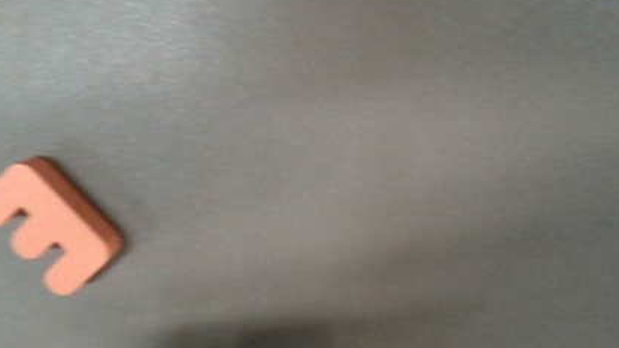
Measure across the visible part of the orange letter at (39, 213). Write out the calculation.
Real size ≈ 3.3 cm
Edge pixels: (0, 174), (98, 272)
Size in the image = √((98 - 0)² + (272 - 174)²) = 139 px
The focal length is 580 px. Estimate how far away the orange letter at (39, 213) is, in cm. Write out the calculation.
Distance = focal length · real size / size in the image = 580 · 3.3 / 139 = 13.8 cm
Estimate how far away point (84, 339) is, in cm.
15.3
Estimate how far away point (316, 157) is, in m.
0.130
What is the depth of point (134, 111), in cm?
13.2
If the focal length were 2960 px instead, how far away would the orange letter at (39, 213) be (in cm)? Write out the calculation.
Distance = focal length · real size / size in the image = 2960 · 3.3 / 139 = 70.3 cm
